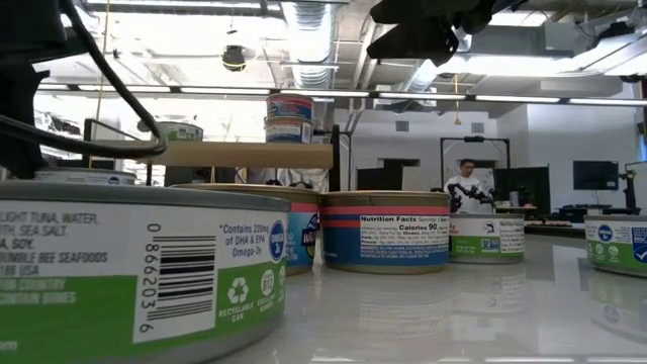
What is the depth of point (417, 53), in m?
0.319
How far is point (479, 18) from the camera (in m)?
0.289
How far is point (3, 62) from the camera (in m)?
0.239
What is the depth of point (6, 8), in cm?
17.9
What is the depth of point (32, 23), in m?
0.194
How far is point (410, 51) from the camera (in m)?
0.318
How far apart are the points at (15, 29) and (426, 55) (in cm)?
31.0
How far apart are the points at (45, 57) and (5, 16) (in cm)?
10.9
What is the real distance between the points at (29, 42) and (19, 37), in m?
0.006
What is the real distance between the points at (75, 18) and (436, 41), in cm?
29.5
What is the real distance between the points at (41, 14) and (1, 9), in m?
0.022
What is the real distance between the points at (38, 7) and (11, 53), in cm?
3.2
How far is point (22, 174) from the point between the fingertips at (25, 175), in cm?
0.8
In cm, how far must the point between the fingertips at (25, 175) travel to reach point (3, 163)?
1.9
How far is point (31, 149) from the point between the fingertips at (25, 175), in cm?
2.2
